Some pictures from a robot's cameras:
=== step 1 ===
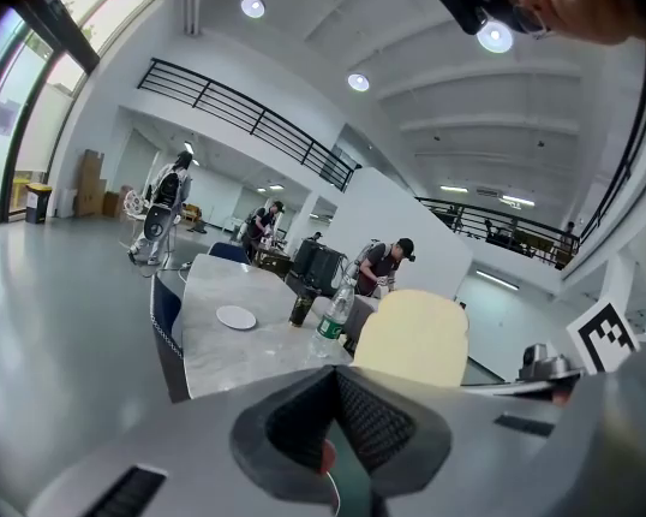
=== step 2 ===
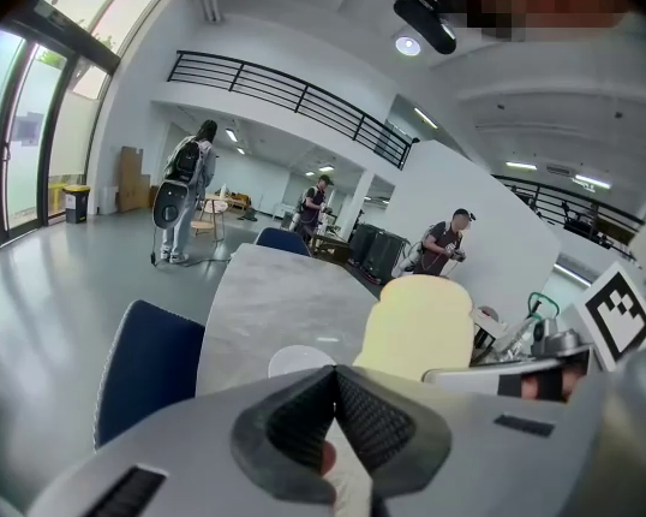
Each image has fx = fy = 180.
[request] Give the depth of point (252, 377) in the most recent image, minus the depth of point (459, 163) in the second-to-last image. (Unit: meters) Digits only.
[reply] -4.92
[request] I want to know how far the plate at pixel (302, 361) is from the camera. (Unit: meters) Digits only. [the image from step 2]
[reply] 0.34
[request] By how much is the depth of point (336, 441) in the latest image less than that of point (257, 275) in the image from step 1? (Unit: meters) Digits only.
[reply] 1.04
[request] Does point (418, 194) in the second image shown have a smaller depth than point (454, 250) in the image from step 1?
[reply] no
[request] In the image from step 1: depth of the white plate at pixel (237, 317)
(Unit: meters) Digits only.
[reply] 0.64
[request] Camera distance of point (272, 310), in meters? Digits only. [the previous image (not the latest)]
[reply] 0.84
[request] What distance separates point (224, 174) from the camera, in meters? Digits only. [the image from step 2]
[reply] 5.75
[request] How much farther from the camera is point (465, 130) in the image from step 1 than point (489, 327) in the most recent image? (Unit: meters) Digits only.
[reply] 2.84
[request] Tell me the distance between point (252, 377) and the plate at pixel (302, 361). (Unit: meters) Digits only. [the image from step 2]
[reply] 0.10
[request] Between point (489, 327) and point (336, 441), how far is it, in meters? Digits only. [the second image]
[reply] 1.60
